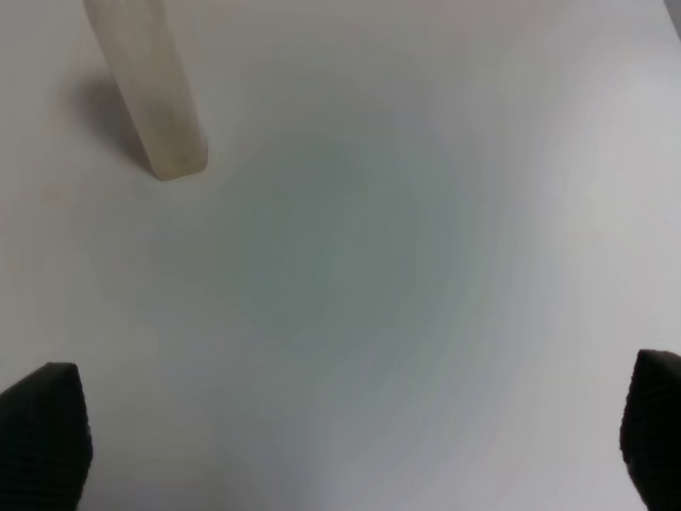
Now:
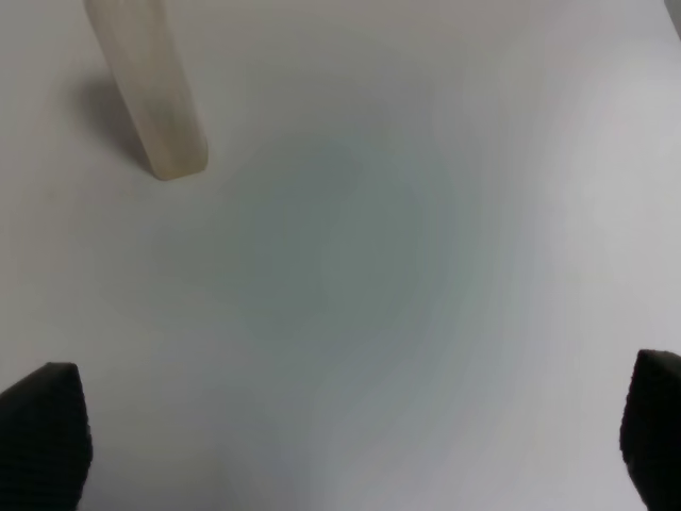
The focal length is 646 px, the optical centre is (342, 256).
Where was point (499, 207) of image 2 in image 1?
[499, 206]
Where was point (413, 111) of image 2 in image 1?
[413, 111]
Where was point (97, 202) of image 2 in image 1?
[97, 202]
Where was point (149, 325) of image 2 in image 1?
[149, 325]
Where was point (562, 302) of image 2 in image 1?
[562, 302]
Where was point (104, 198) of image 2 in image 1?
[104, 198]
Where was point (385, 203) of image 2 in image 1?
[385, 203]
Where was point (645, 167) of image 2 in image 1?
[645, 167]
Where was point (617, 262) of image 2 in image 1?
[618, 262]
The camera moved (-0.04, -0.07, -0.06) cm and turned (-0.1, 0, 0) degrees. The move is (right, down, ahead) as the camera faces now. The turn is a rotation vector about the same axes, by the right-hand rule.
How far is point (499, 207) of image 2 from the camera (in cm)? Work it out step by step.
In image 1: (499, 206)
Lens distortion: small
With the camera's turn undone = (499, 206) rotated by (0.1, 0, 0) degrees = (499, 205)
Disparity in y = 205 - 207 = -2 px, too small to triangulate
Estimated depth ≈ 45.3 cm
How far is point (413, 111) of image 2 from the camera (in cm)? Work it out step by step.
In image 1: (413, 111)
Lens distortion: small
With the camera's turn undone = (413, 111) rotated by (0.1, 0, 0) degrees = (413, 110)
Disparity in y = 110 - 111 = -1 px, too small to triangulate
Estimated depth ≈ 51.3 cm
